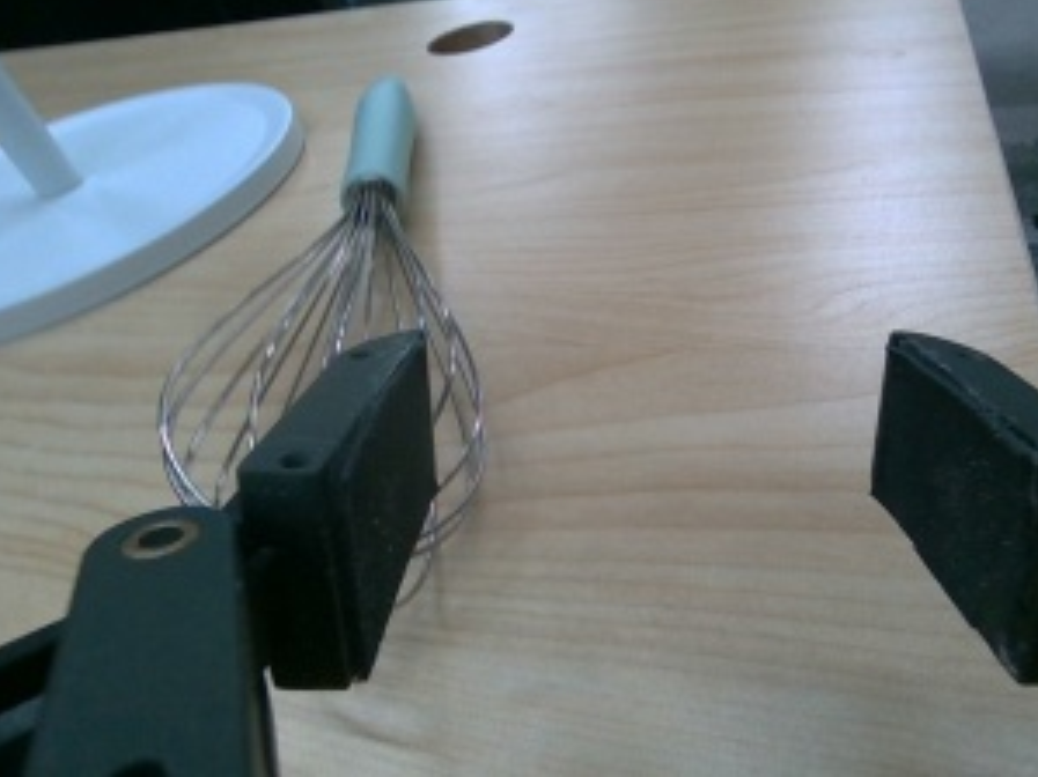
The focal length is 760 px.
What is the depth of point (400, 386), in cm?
9.3
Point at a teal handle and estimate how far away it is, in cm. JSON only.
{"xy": [383, 143], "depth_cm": 27.3}
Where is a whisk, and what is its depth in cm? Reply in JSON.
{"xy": [265, 352], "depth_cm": 22.5}
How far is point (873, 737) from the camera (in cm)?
11.9
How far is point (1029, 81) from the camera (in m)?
1.640
